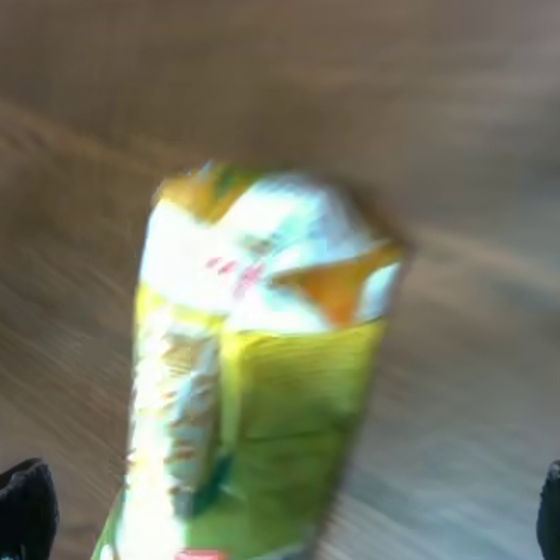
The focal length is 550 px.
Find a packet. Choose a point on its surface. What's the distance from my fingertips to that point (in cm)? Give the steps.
Where the fingertips would meet: pixel (293, 491), depth ≈ 9.5 cm
Packet: pixel (271, 264), depth ≈ 12.4 cm
Ahead = object depth - fingertip depth = 12.4 - 9.5 = 2.9 cm
Right of the fingertips ≈ -0.5 cm
Down from the fingertips ≈ -4.0 cm
Straight-line distance = √(ahead² + right² + down²) = √(2.9² + (-0.5)² + (-4.0)²) = 5.0 cm
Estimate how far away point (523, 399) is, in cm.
13.2
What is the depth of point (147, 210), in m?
0.192
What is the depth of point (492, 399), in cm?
13.6
